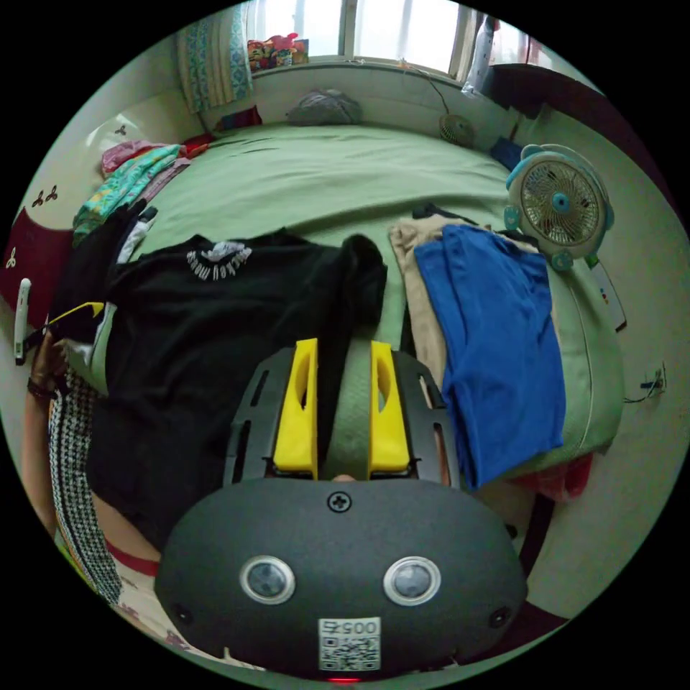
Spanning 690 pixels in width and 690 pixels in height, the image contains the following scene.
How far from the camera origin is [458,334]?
0.191 meters

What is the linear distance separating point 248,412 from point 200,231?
1.477ft

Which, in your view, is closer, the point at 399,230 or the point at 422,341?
the point at 422,341

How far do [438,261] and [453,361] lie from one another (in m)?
0.134

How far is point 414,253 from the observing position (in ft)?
0.816

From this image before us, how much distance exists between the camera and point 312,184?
0.363 metres

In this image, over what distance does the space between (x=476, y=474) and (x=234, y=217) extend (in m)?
0.548

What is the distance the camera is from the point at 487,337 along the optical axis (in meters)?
0.186

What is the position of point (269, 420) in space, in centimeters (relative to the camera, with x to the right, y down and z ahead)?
(-3.0, 2.7, 7.1)

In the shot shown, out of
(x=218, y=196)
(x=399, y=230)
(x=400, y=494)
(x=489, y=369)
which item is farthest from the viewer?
(x=218, y=196)

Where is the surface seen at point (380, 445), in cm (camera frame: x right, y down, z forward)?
(1.1, 3.4, 6.5)

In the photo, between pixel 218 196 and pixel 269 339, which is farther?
pixel 218 196

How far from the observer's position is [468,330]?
0.188m

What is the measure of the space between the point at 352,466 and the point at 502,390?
181 millimetres

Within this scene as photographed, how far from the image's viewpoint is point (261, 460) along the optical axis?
5.8 cm

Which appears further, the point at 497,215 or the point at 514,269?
the point at 497,215

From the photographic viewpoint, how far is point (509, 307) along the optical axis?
0.207 meters

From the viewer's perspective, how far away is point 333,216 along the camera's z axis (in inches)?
11.69

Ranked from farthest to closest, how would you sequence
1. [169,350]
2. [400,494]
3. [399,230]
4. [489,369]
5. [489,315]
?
1. [399,230]
2. [169,350]
3. [489,315]
4. [489,369]
5. [400,494]

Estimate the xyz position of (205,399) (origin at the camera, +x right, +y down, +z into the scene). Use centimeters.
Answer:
(-18.0, 6.3, 21.1)

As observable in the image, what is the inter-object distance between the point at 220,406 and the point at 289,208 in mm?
373

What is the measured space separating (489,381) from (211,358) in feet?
1.060

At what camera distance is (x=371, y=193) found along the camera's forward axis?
353mm
